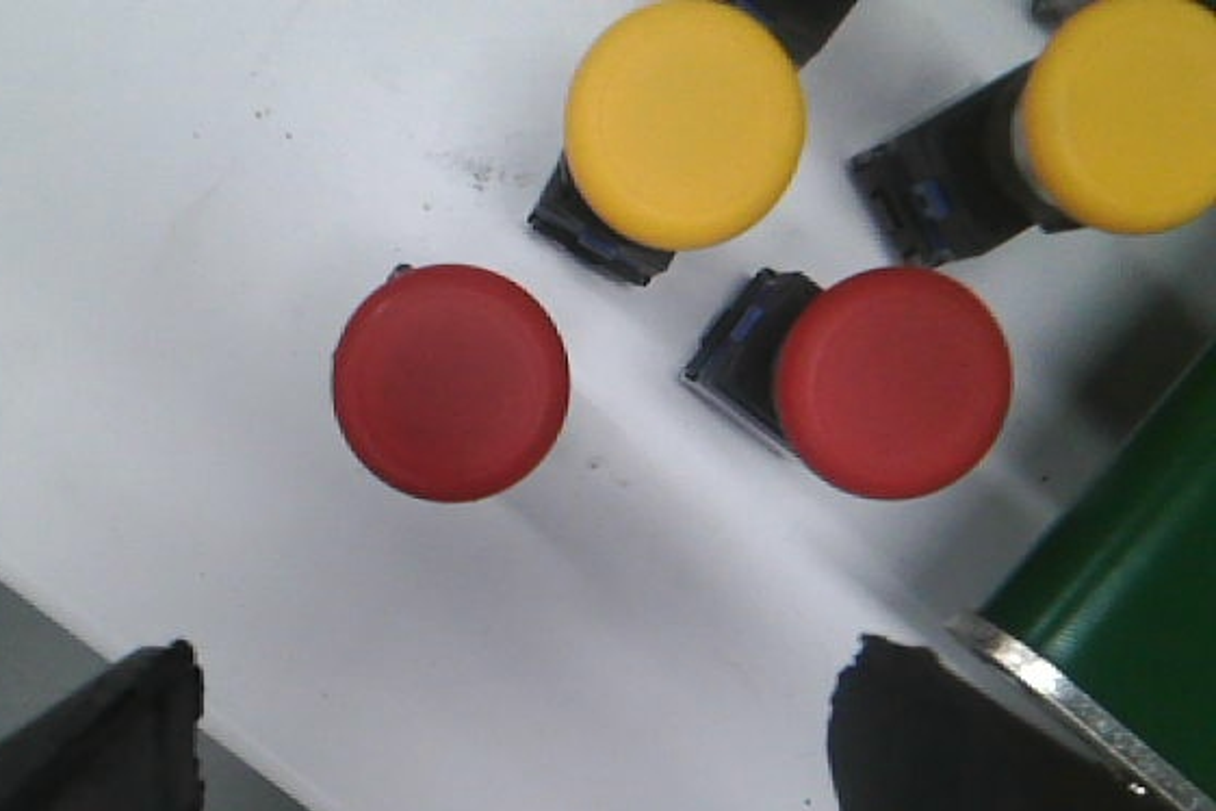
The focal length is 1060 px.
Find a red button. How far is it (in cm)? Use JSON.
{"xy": [451, 378], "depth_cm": 16.9}
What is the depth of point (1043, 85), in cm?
17.1
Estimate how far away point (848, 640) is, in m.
0.26
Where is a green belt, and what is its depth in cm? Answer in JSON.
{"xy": [1102, 623], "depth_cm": 18.5}
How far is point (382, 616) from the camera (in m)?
0.25
